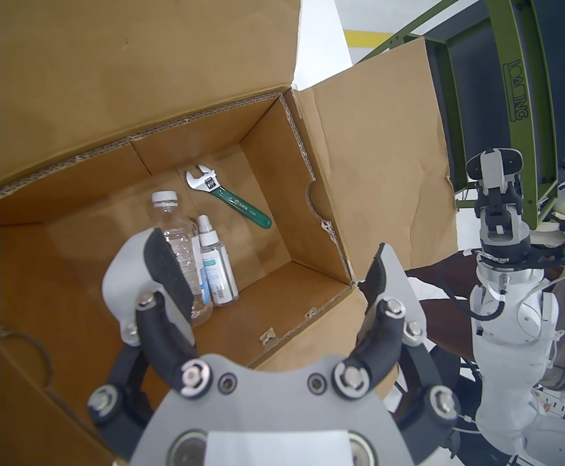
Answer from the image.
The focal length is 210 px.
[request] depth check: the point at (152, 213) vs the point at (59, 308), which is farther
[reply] the point at (152, 213)
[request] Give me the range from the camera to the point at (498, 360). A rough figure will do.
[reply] 32 cm
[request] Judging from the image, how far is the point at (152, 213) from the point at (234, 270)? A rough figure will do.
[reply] 14 cm
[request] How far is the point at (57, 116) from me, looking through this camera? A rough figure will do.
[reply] 13 cm
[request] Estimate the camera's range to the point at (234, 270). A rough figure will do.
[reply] 34 cm
